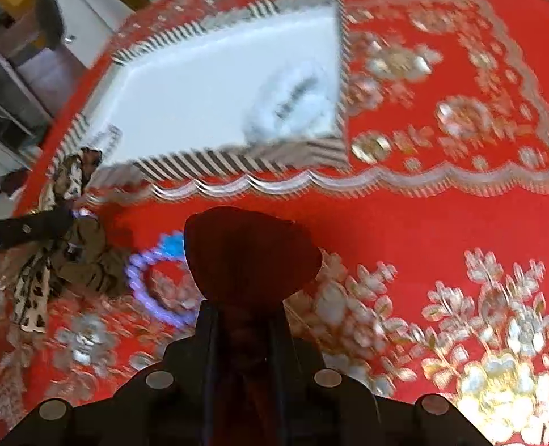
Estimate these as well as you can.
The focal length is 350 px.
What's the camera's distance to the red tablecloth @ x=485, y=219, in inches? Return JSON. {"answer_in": 7.9}
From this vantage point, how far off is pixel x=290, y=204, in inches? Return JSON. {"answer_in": 10.1}
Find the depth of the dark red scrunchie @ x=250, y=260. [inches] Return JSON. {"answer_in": 4.7}
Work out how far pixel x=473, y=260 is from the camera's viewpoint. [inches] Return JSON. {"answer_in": 7.6}
